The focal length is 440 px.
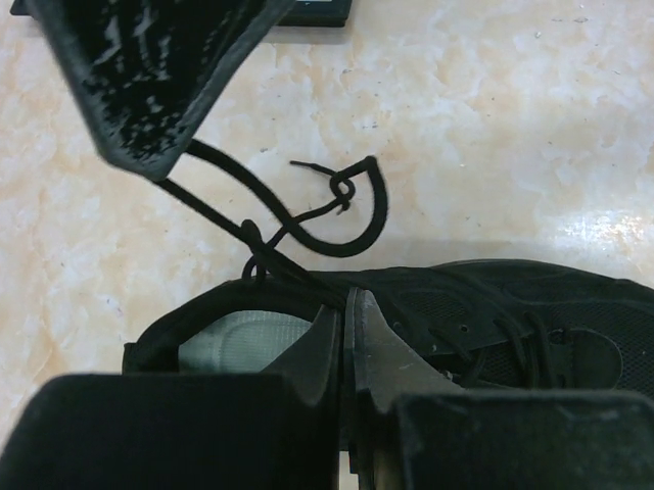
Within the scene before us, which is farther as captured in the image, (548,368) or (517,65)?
(517,65)

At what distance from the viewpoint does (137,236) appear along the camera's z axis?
0.34 meters

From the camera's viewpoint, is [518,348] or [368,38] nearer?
[518,348]

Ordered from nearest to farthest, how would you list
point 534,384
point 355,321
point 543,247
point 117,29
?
point 117,29 < point 355,321 < point 534,384 < point 543,247

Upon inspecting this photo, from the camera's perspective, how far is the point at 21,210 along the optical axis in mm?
377

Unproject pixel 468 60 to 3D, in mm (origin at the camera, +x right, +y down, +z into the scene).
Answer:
(99, -129, 303)

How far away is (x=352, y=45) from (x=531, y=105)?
139 millimetres

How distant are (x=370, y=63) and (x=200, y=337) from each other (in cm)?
23.1

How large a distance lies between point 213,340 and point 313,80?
8.53 inches

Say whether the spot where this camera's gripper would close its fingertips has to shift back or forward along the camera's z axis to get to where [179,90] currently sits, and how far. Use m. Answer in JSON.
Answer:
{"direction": "back", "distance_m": 0.070}

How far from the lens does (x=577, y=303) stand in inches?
7.37

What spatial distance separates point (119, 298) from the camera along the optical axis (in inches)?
13.00

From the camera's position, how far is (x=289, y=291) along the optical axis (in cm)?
19.2

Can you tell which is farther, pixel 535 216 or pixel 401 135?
pixel 401 135

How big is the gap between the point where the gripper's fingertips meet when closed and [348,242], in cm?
14.6

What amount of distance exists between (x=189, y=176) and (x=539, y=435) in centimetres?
33.9

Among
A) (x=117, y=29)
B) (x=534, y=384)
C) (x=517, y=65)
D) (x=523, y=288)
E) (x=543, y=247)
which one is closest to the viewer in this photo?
(x=117, y=29)

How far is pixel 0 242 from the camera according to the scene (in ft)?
1.23

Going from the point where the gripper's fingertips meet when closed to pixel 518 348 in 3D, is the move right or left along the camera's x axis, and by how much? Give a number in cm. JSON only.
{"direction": "right", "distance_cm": 6.9}

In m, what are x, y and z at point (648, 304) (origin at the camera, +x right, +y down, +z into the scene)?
(0.142, 0.026, 0.185)

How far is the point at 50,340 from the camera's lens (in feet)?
1.11

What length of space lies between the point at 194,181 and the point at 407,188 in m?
0.16

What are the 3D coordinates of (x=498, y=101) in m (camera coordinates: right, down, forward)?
(0.115, -0.096, 0.290)

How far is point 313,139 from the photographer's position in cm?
32.0

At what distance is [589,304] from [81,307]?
0.33 m

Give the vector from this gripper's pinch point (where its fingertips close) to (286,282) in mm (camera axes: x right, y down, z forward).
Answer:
(-26, -3, 48)

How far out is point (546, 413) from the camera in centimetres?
3.1
